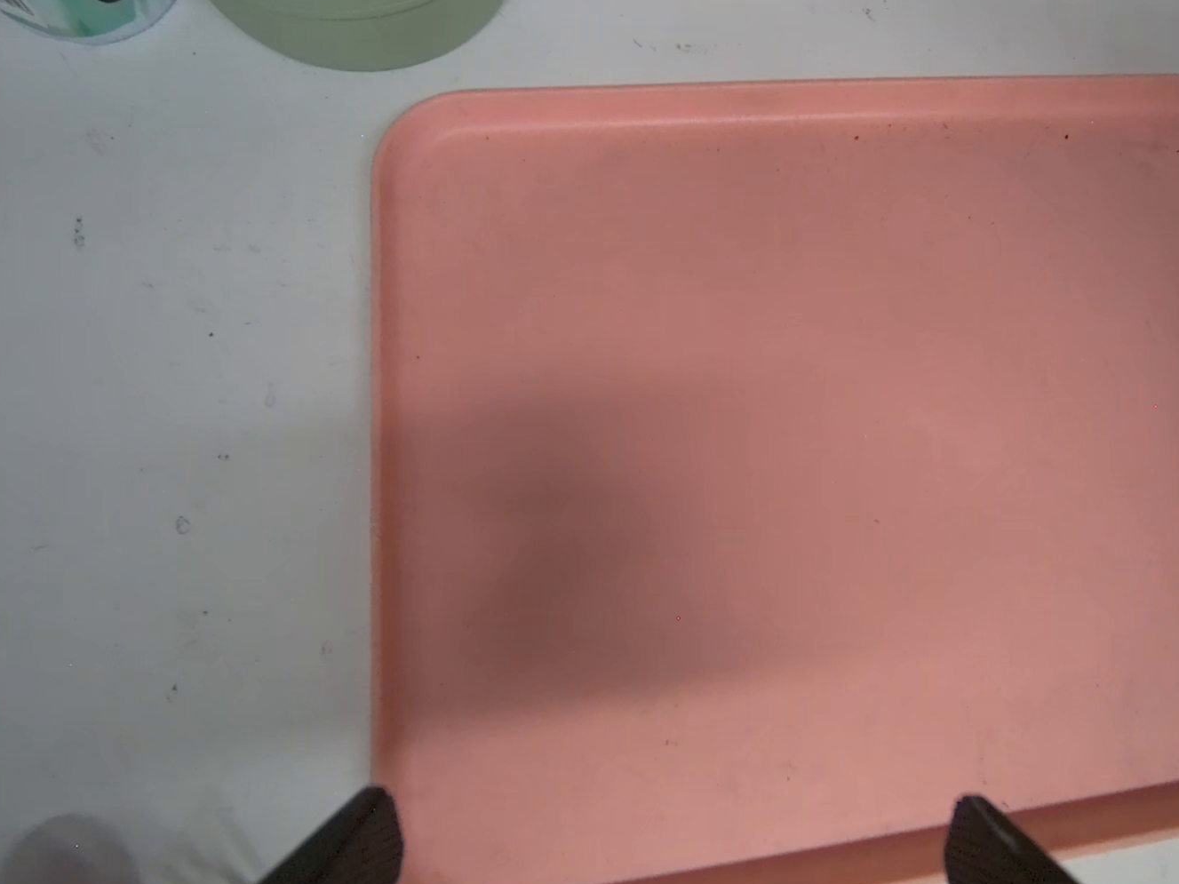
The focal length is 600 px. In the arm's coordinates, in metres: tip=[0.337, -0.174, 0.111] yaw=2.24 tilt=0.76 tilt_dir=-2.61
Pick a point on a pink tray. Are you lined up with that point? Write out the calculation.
Pink tray: at (893, 418)
Where the gripper would land if it went straight down: (639, 740)
Offset right in the image ~ 0.094 m
Offset up in the image ~ 0.104 m
Image right, in the arm's axes = (cos(yaw), sin(yaw)) = (cos(2.24), sin(2.24)) = (-0.620, 0.784)
Image up, in the arm's axes = (-sin(yaw), cos(yaw)) = (-0.784, -0.620)
Move = offset right * image right + offset up * image up = 0.094 * (-0.620, 0.784) + 0.104 * (-0.784, -0.620) = (-0.140, 0.009) m
New position = tip + move = (0.337, -0.174) + (-0.140, 0.009) = (0.197, -0.165) m
Length of the move = sqrt((-0.140)**2 + 0.009**2) = 0.140 m
Lined up (within 0.02 m)? 0.140 >= 0.02, so no
